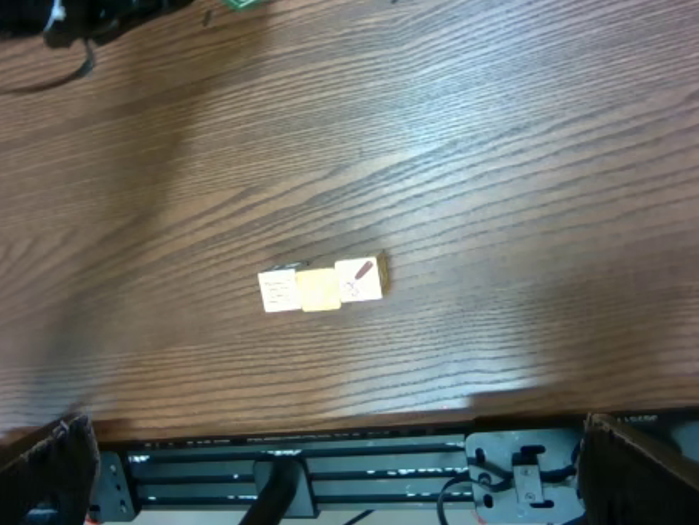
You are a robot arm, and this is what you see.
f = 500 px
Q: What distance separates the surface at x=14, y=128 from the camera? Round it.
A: about 44 centimeters
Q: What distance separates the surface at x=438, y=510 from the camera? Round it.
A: about 37 centimeters
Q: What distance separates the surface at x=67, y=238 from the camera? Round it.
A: about 45 centimeters
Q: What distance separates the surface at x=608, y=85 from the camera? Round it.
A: about 32 centimeters
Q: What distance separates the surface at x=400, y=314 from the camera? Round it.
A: about 38 centimeters
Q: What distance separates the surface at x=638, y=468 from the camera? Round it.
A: about 8 centimeters
